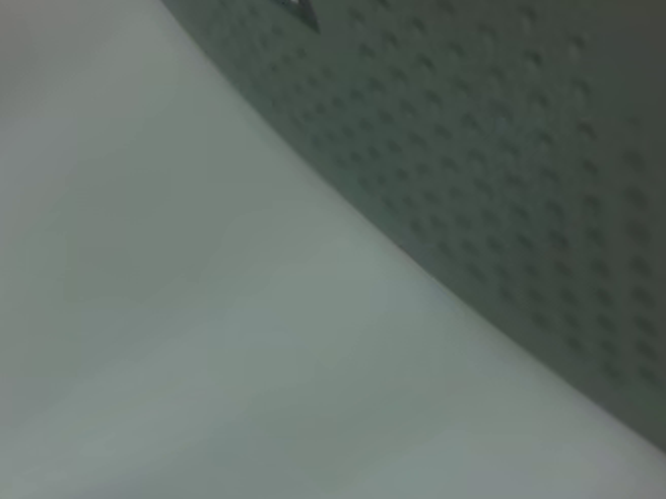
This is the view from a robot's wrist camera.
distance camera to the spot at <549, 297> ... 10.7 in
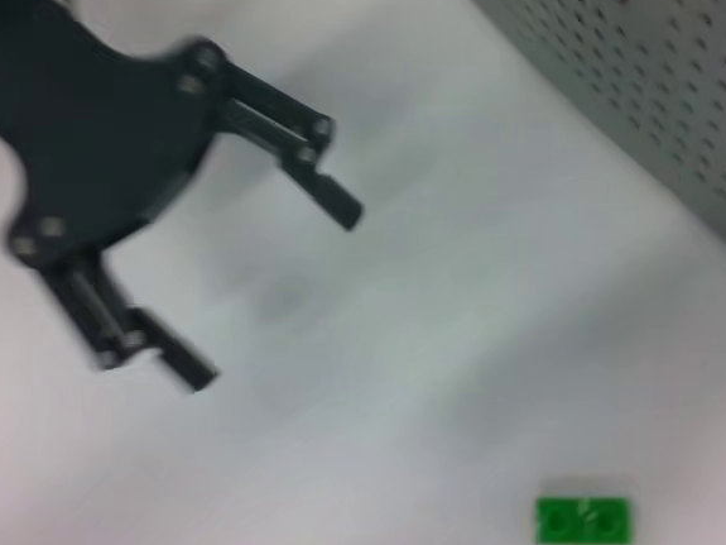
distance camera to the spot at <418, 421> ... 11.8 in
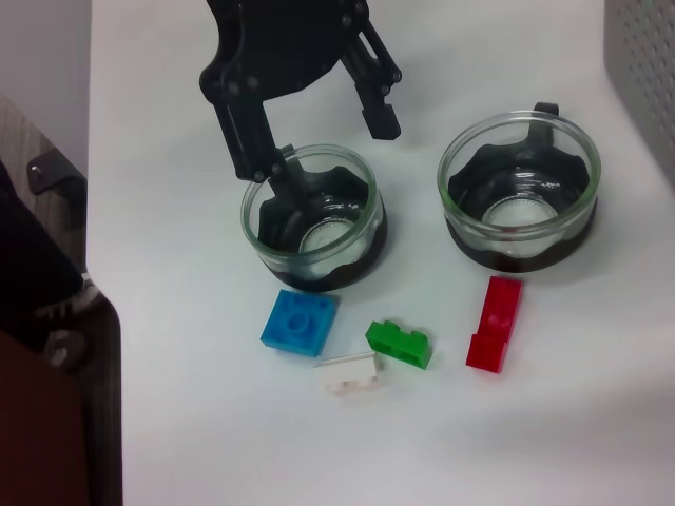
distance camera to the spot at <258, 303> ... 14.6 in
